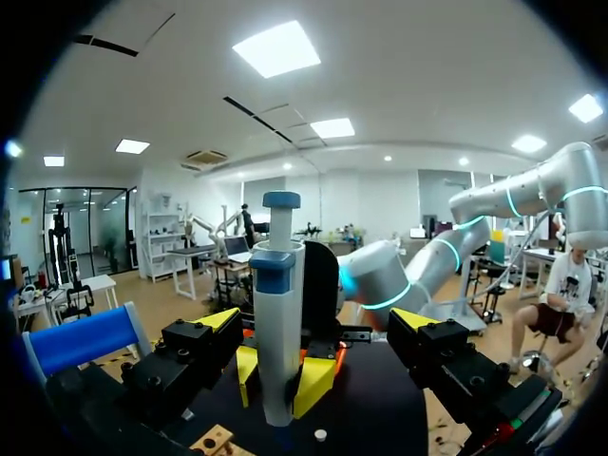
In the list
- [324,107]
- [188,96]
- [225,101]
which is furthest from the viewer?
[324,107]

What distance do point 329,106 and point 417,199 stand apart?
3.53 metres

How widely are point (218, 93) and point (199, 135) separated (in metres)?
1.21

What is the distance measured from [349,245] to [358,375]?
11.087ft

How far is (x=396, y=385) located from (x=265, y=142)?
12.402 ft

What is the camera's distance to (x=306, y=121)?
2.59 m

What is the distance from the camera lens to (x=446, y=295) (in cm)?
258.0

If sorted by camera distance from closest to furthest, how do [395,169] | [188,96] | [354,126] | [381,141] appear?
[188,96], [354,126], [381,141], [395,169]

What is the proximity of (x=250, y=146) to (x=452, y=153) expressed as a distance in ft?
13.04

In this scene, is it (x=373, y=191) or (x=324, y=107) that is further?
(x=373, y=191)

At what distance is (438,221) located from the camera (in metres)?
4.40

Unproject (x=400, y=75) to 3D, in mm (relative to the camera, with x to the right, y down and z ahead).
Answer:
(863, -1614, 1377)

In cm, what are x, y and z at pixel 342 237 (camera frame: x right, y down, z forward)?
(59.4, -1.5, 412.3)

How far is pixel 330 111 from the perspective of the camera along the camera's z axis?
2308 mm

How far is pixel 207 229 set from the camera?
258.4cm

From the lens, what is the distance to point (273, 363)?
0.09 m

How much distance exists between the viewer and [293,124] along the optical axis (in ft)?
8.85

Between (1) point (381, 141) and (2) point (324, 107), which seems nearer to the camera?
(2) point (324, 107)

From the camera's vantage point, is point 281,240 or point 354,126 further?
point 354,126

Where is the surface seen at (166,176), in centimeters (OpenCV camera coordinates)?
(-358.5, -150.5, 380.2)

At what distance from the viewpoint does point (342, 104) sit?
213.0cm

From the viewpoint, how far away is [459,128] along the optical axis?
2172mm

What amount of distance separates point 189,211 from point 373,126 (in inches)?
185.11
